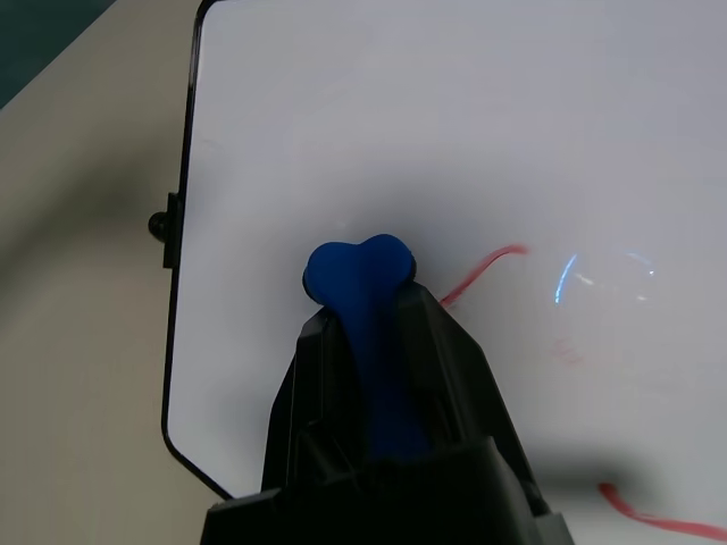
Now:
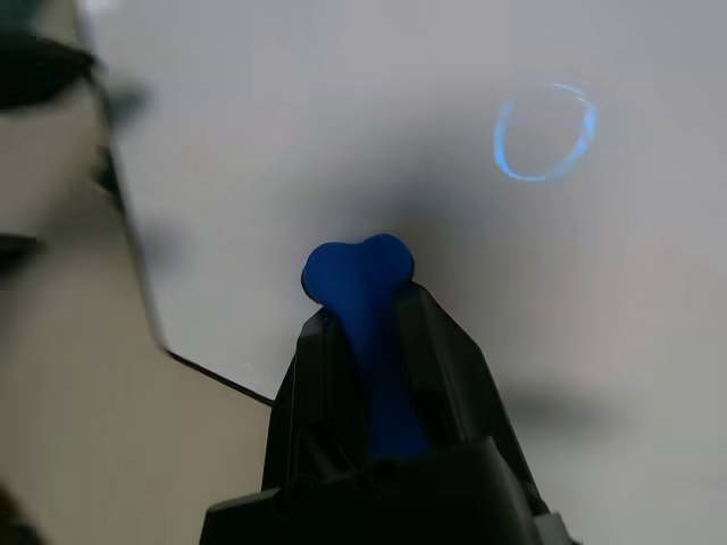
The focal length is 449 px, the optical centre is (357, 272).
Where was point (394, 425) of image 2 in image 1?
moved
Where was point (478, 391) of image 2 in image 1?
on the gripper
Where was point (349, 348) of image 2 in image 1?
on the gripper
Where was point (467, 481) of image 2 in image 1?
on the gripper
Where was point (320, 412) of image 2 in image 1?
on the gripper
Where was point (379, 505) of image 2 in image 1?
on the gripper
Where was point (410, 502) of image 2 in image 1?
on the gripper
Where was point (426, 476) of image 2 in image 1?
on the gripper
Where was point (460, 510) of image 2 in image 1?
on the gripper
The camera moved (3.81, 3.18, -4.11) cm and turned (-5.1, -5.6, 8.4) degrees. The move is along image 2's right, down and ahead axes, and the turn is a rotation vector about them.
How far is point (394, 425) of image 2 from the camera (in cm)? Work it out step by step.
Match in image 1: it moved, so can't triangulate
Depth by eye ≈ 11.4 cm
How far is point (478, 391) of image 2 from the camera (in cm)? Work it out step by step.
Match in image 1: it moves with the camera, so can't triangulate
Depth by eye ≈ 8.9 cm
